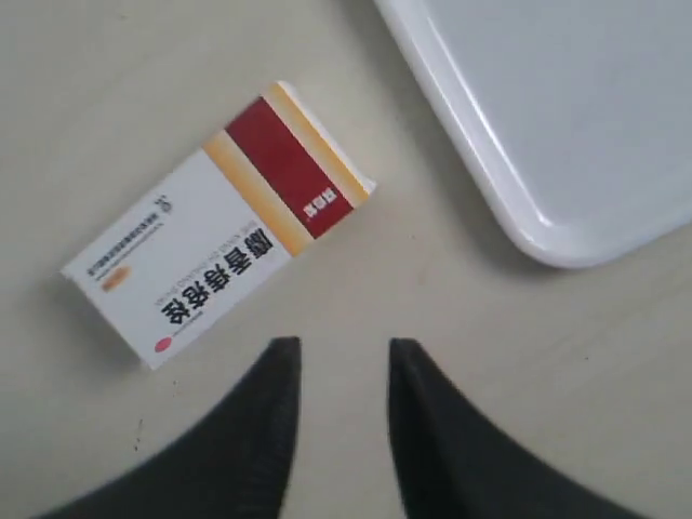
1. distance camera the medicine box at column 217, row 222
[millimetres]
221 mm.
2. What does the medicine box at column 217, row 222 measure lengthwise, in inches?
4.9 in.
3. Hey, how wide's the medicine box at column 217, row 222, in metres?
0.059 m.
